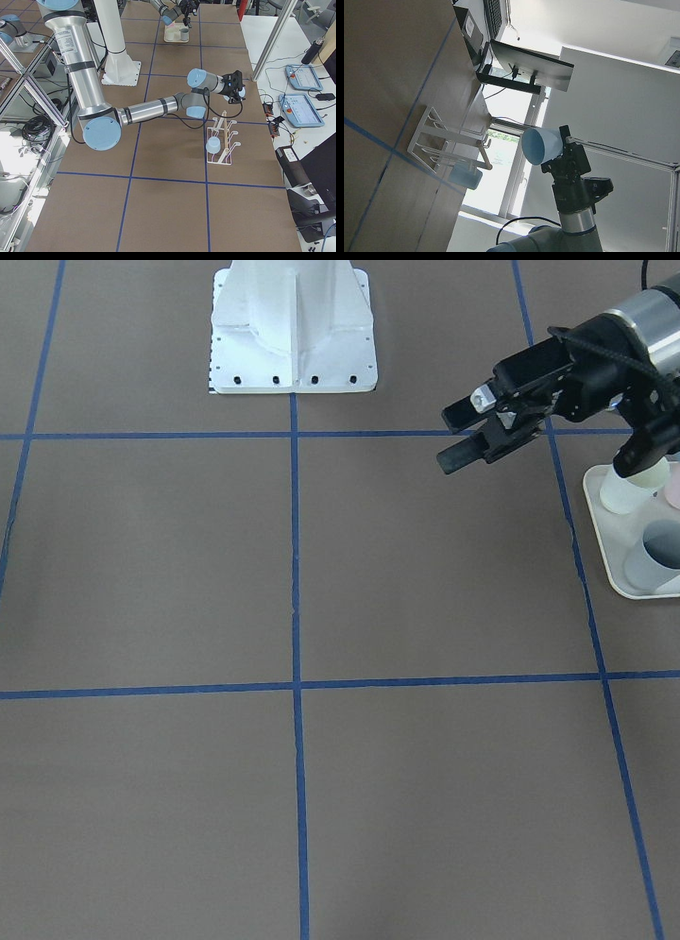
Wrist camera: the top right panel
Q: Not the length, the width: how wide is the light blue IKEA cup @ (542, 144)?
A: 9.2cm
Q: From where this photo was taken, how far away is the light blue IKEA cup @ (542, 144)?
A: 67.1cm
